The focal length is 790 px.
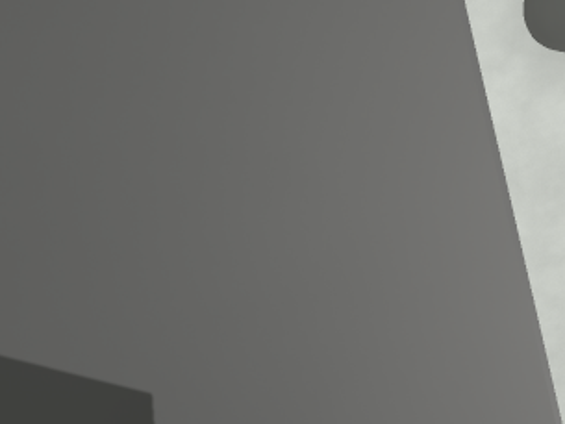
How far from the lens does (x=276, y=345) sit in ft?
0.570

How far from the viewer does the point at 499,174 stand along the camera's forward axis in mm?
168

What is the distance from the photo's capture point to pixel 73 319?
0.552 feet

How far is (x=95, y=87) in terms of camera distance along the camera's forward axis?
15.6cm

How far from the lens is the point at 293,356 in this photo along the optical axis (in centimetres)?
17.5

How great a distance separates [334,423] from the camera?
0.591 ft

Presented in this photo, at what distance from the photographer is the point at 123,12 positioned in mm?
153

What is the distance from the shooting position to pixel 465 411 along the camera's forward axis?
18.2 centimetres

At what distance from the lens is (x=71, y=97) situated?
0.156 metres
